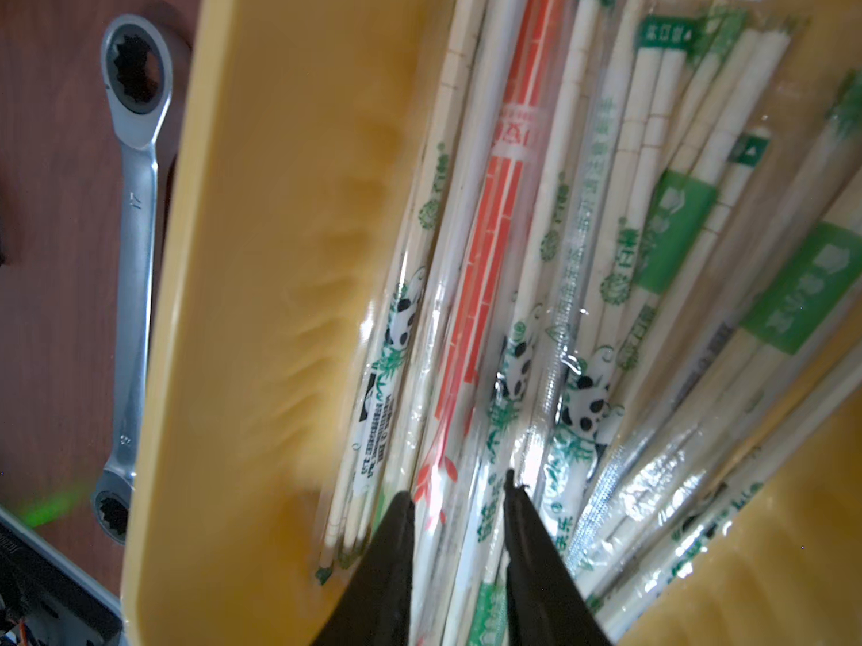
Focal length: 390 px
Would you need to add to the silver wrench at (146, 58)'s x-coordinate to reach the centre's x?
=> yes
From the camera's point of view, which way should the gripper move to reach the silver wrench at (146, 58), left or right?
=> left
